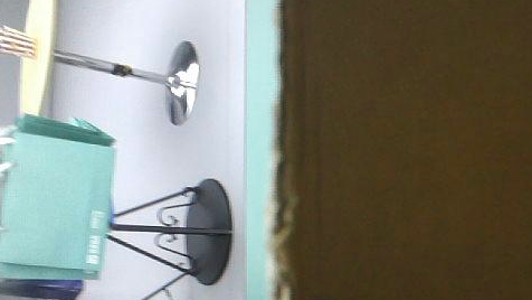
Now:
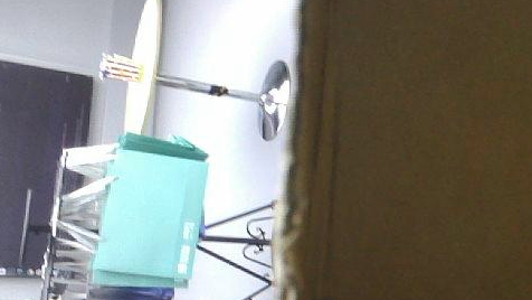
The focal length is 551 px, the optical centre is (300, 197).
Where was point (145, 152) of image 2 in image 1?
[47, 136]
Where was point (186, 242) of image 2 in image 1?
[95, 231]
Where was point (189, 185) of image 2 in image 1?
[96, 171]
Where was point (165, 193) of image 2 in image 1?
[71, 180]
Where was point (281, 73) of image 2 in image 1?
[188, 55]
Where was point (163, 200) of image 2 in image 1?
[69, 188]
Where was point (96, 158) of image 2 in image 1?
out of view
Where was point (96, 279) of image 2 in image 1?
out of view
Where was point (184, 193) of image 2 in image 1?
[92, 179]
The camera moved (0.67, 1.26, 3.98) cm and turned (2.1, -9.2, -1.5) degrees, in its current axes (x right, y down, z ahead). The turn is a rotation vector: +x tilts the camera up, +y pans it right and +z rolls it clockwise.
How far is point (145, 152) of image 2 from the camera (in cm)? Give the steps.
Match in image 1: (47, 136)
Lens distortion: small
Without the rotation = (47, 136) rotated by (-2.1, 9.2, 1.5) degrees = (150, 154)
Disparity in x = 150 - 145 = 5 px, too small to triangulate
Depth: about 183.7 cm
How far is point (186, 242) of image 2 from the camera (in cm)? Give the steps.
Match in image 1: (95, 231)
Lens distortion: small
Without the rotation = (95, 231) rotated by (-2.1, 9.2, 1.5) degrees = (189, 245)
Disparity in x = 189 - 186 = 3 px, too small to triangulate
Depth: about 183.5 cm
